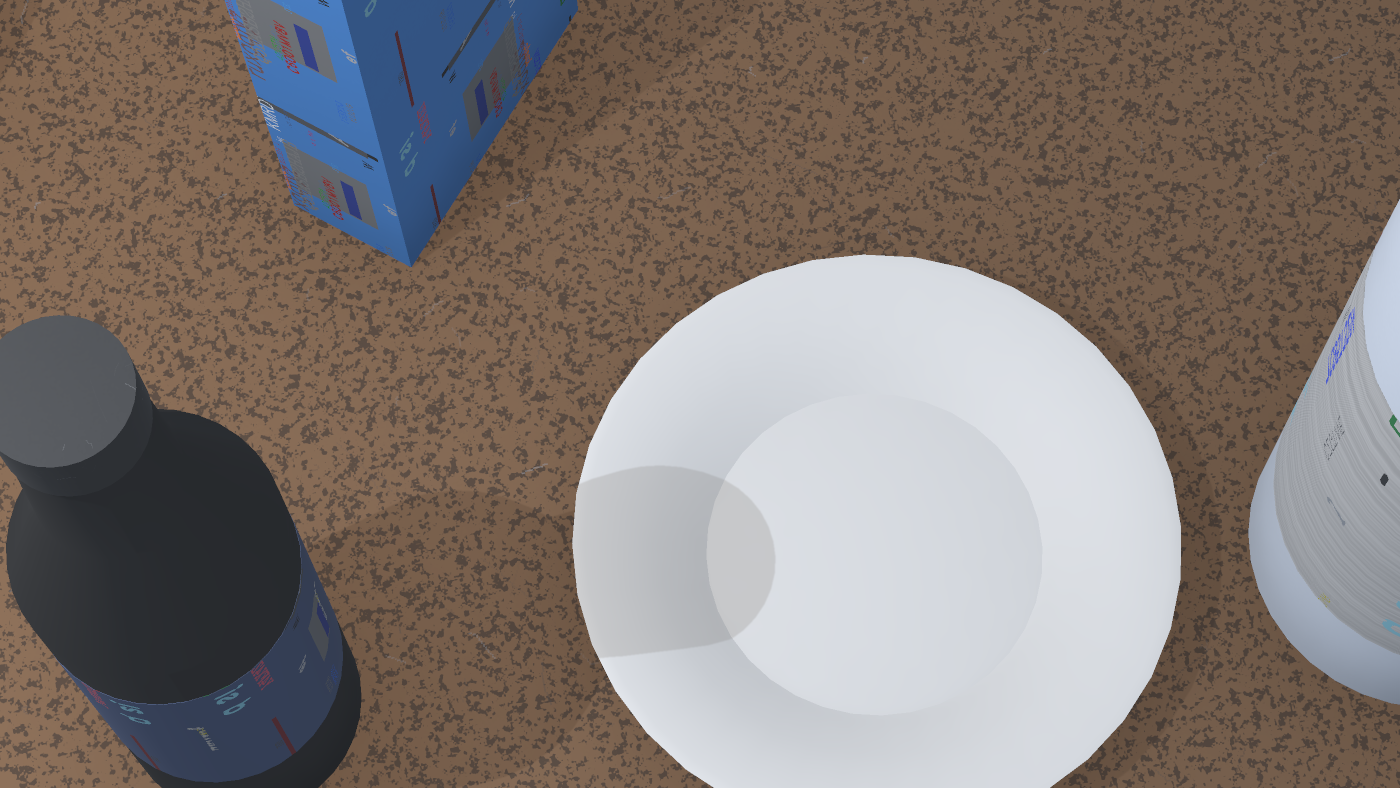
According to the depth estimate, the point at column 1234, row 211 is 82.5 centimeters from the camera.
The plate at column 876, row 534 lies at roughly 79.1 centimeters from the camera.
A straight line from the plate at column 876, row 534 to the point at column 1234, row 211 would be 13.5 centimeters long.
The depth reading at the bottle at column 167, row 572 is 61.8 centimeters.
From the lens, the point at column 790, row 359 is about 80.1 centimeters away.
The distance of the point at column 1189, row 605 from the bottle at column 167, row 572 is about 28.9 centimeters.
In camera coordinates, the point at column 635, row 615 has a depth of 77.4 centimeters.
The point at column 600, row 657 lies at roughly 76.6 centimeters from the camera.
